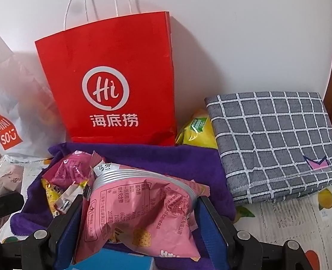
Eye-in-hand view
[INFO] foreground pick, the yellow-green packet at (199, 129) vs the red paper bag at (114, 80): red paper bag
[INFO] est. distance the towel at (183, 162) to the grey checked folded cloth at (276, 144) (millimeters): 195
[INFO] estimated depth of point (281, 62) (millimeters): 347
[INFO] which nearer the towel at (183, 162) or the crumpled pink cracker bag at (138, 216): crumpled pink cracker bag
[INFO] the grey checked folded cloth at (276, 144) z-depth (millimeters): 323
